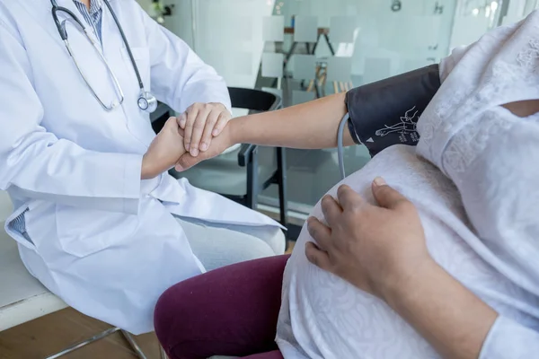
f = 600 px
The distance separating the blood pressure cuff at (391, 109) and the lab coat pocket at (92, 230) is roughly 61 centimetres.
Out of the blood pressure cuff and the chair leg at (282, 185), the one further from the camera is the chair leg.
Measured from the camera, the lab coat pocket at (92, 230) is 118 centimetres away.
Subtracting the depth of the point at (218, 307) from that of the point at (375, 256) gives -22 centimetres.
